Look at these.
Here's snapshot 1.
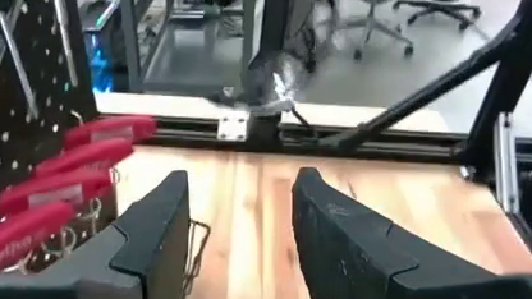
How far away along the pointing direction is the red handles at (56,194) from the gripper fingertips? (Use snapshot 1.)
14.1cm.
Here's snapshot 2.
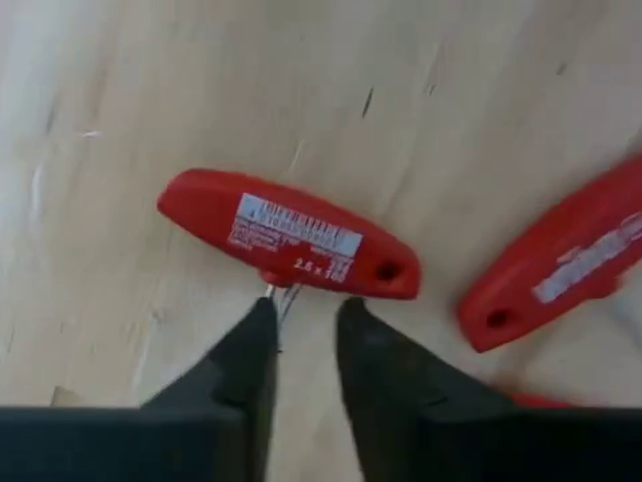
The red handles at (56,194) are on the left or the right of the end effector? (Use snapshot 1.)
Left.
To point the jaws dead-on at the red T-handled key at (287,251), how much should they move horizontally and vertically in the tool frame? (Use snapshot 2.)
Left 0.6cm / up 1.6cm.
